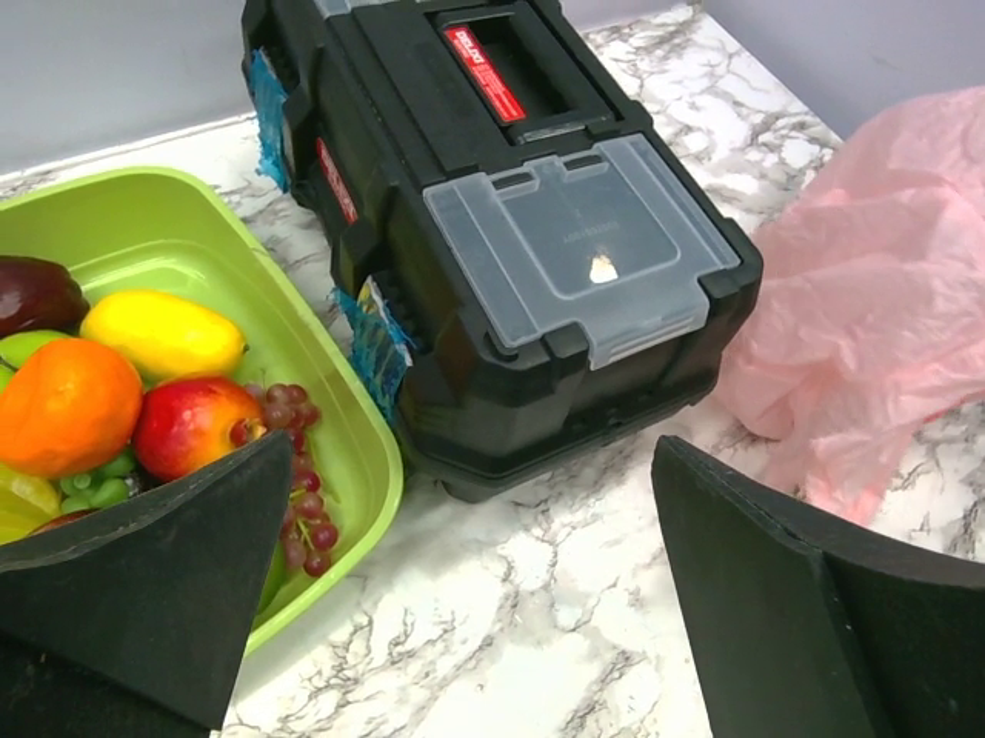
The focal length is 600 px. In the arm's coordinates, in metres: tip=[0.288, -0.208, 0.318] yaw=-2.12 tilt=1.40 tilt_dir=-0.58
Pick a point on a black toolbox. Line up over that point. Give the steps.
Black toolbox: pixel (510, 231)
Where the gripper would land: (427, 624)
Gap right in the image ≈ 0.026 m
Gap up in the image ≈ 0.157 m
Image right, in the arm's axes = (cos(yaw), sin(yaw)) = (cos(-2.12), sin(-2.12)) = (-0.522, -0.853)
Image up, in the arm's axes = (-sin(yaw), cos(yaw)) = (0.853, -0.522)
Move = gap right * image right + gap up * image up = 0.026 * (-0.522, -0.853) + 0.157 * (0.853, -0.522) = (0.120, -0.104) m
New position = tip + move = (0.288, -0.208) + (0.120, -0.104) = (0.408, -0.312) m
Distance to move = sqrt(0.120^2 + (-0.104)^2) = 0.159 m
Already lined up (within 0.02 m)? 0.159 >= 0.02, so no
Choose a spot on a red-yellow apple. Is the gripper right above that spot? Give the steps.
Red-yellow apple: pixel (191, 428)
Where the gripper would land: (427, 624)
Gap right in the image ≈ -0.144 m
Gap up in the image ≈ 0.090 m
Image right, in the arm's axes = (cos(yaw), sin(yaw)) = (cos(-2.12), sin(-2.12)) = (-0.522, -0.853)
Image up, in the arm's axes = (-sin(yaw), cos(yaw)) = (0.853, -0.522)
Move = gap right * image right + gap up * image up = -0.144 * (-0.522, -0.853) + 0.090 * (0.853, -0.522) = (0.152, 0.076) m
New position = tip + move = (0.288, -0.208) + (0.152, 0.076) = (0.440, -0.132) m
Distance to move = sqrt(0.152^2 + 0.076^2) = 0.170 m
Lined up (within 0.02 m)? 0.170 >= 0.02, so no
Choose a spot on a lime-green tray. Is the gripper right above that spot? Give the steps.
Lime-green tray: pixel (362, 485)
Where the gripper would land: (427, 624)
Gap right in the image ≈ -0.052 m
Gap up in the image ≈ 0.090 m
Image right, in the arm's axes = (cos(yaw), sin(yaw)) = (cos(-2.12), sin(-2.12)) = (-0.522, -0.853)
Image up, in the arm's axes = (-sin(yaw), cos(yaw)) = (0.853, -0.522)
Move = gap right * image right + gap up * image up = -0.052 * (-0.522, -0.853) + 0.090 * (0.853, -0.522) = (0.104, -0.003) m
New position = tip + move = (0.288, -0.208) + (0.104, -0.003) = (0.392, -0.211) m
Distance to move = sqrt(0.104^2 + (-0.003)^2) = 0.104 m
Lined up (within 0.02 m)? 0.104 >= 0.02, so no
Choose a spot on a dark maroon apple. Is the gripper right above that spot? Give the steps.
Dark maroon apple: pixel (30, 292)
Where the gripper would land: (427, 624)
Gap right in the image ≈ -0.284 m
Gap up in the image ≈ 0.196 m
Image right, in the arm's axes = (cos(yaw), sin(yaw)) = (cos(-2.12), sin(-2.12)) = (-0.522, -0.853)
Image up, in the arm's axes = (-sin(yaw), cos(yaw)) = (0.853, -0.522)
Move = gap right * image right + gap up * image up = -0.284 * (-0.522, -0.853) + 0.196 * (0.853, -0.522) = (0.315, 0.140) m
New position = tip + move = (0.288, -0.208) + (0.315, 0.140) = (0.603, -0.068) m
Distance to move = sqrt(0.315^2 + 0.140^2) = 0.345 m
Lined up (within 0.02 m)? 0.345 >= 0.02, so no
